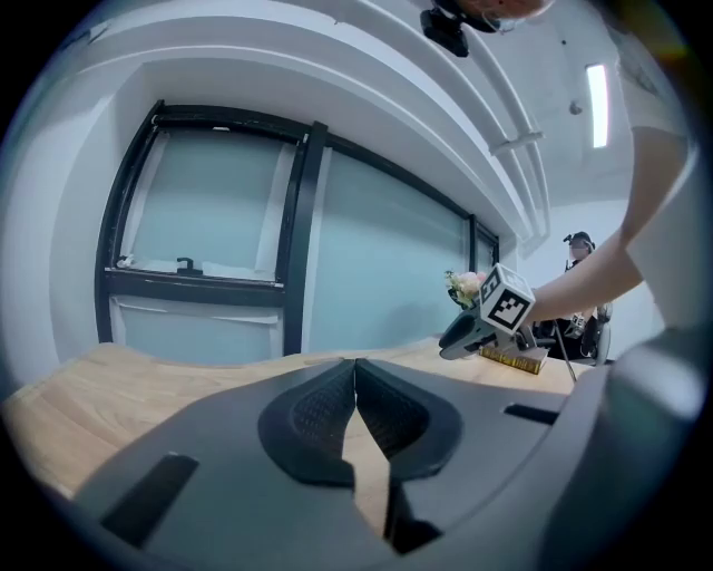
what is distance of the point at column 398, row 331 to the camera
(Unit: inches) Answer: Roughly 44.9in.
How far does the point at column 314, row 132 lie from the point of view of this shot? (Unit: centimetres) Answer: Approximately 68.3cm.
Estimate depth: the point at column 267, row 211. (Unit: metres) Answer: The camera is 0.709m from the point at column 267, row 211.
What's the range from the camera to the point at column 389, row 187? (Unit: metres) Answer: Looks like 1.058m.
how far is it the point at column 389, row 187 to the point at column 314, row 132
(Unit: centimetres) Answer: Around 59.4cm.
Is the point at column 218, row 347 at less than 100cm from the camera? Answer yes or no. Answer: Yes.
